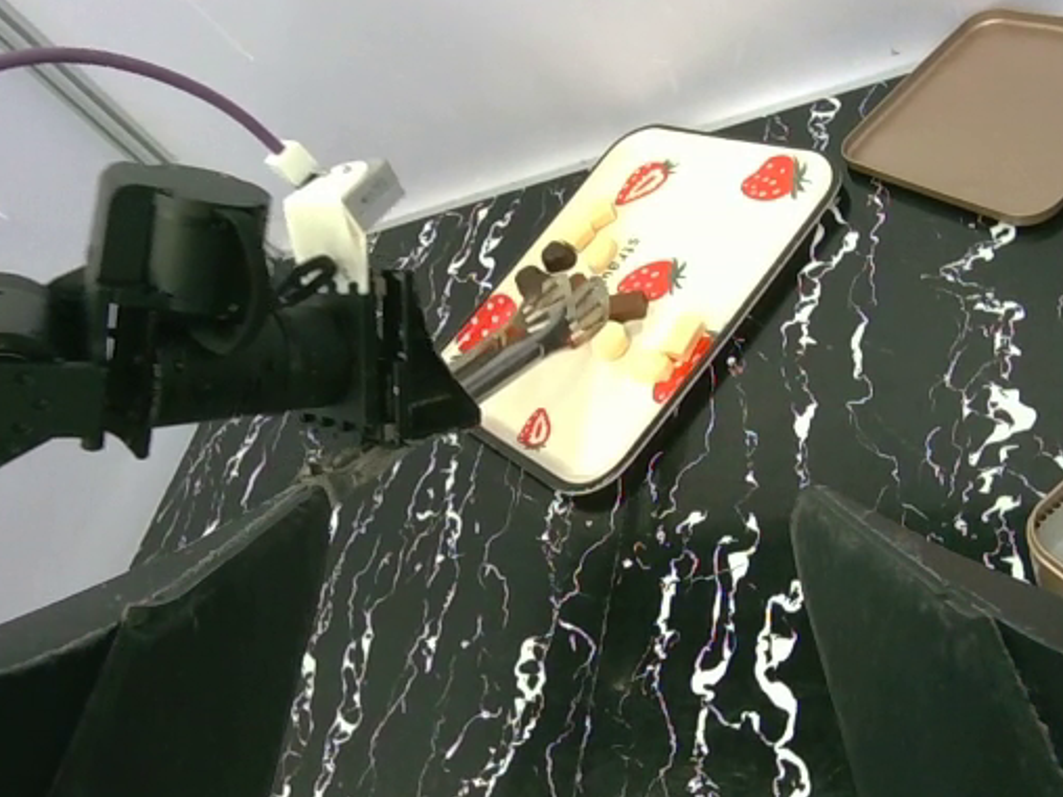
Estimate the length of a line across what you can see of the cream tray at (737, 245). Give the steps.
Actual size: about 35.7 cm
Opposite edges: (502, 451), (756, 142)
Size in the image = sqrt((756 - 502)^2 + (451 - 142)^2) = 400 px
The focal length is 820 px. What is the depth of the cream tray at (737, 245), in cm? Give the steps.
Distance = focal length * actual size / size in the image = 820 * 35.7 / 400 = 73.2 cm
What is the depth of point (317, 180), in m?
0.442
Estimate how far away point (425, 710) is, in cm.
58.3
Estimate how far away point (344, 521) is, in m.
0.739
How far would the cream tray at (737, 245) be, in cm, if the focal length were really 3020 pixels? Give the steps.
Distance = focal length * actual size / size in the image = 3020 * 35.7 / 400 = 269.5 cm
